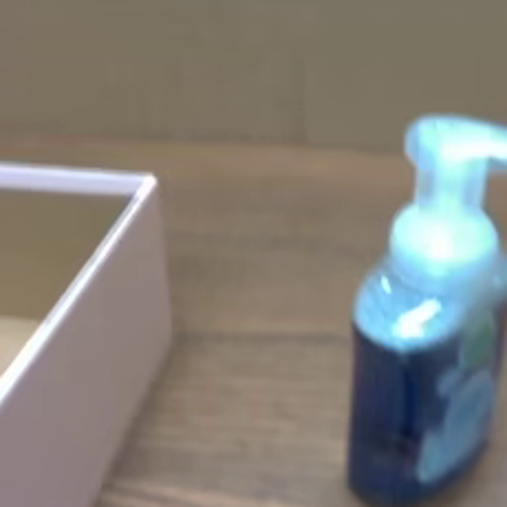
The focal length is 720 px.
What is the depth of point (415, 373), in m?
0.271
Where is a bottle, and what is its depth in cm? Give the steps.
Location: (437, 289)
Edge pixels: (360, 293), (503, 332)
Apparent span = sqrt((503 - 360)^2 + (332 - 293)^2) = 148 px
Real span ≈ 6.0 cm
Depth = focal length * real span / apparent span = 720 * 6.0 / 148 = 29.2 cm
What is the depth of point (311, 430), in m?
0.351
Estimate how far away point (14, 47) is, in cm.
64.8
